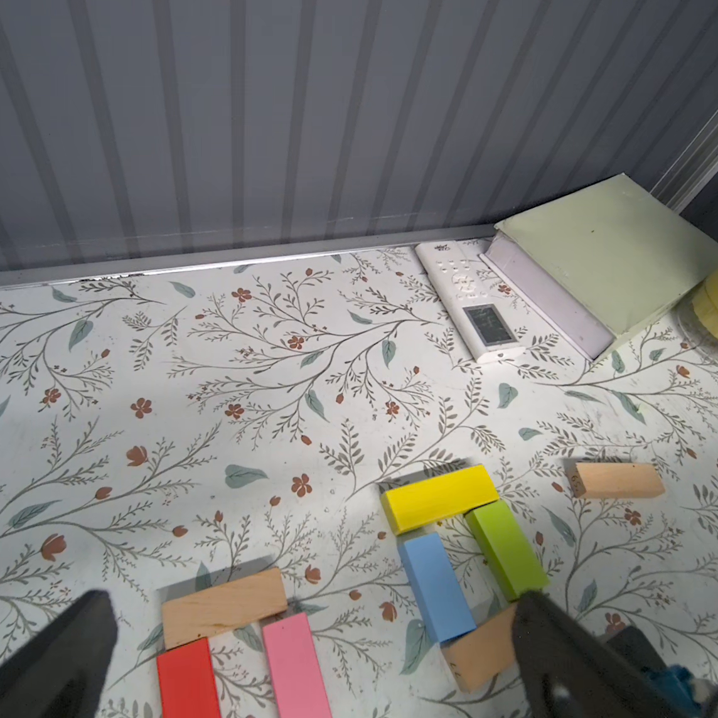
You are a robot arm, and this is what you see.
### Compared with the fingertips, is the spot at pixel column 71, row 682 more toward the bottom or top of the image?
Bottom.

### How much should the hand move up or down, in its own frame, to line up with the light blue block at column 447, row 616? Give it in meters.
0.173 m down.

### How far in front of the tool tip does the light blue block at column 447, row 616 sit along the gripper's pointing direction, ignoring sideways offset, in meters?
0.117 m.

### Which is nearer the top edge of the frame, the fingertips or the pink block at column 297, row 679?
The fingertips.

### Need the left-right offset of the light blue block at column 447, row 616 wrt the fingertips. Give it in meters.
0.090 m right.

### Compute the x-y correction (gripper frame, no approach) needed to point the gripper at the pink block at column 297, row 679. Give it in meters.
0.008 m left, 0.175 m down.

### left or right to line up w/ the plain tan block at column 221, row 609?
Left.

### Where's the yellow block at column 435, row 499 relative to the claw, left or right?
Right.

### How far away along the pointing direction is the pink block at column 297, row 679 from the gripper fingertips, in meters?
0.082 m.

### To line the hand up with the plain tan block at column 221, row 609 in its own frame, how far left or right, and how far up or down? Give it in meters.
0.055 m left, 0.154 m down.

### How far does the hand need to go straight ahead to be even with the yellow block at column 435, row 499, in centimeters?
18.4 cm.

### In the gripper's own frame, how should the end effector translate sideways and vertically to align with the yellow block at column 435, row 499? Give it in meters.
0.094 m right, 0.140 m down.

